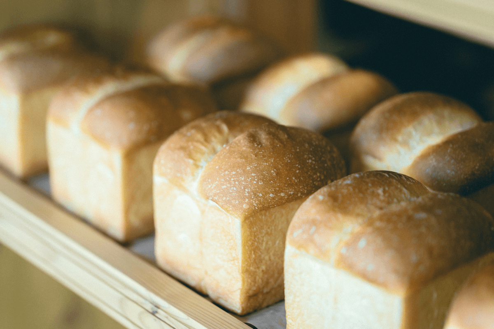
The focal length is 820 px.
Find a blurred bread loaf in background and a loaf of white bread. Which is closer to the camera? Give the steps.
Blurred bread loaf in background: at (115, 144), depth ≈ 84.1 cm
Loaf of white bread: at (234, 203), depth ≈ 72.9 cm
Depths: 72.9 < 84.1
Closer: loaf of white bread
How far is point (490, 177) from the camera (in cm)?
77.1
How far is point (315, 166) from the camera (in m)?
0.761
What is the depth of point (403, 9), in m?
0.777
